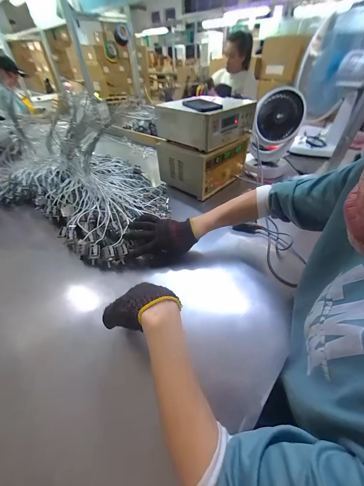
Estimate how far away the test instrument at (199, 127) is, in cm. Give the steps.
Opposite edges: (154, 121), (251, 127)
Real size ≈ 37.9 cm
Size in the image = √((251 - 154)² + (127 - 121)²) = 97 px
Focal length ≈ 190 px
Depth = focal length × real size / size in the image = 190 × 37.9 / 97 = 74.2 cm
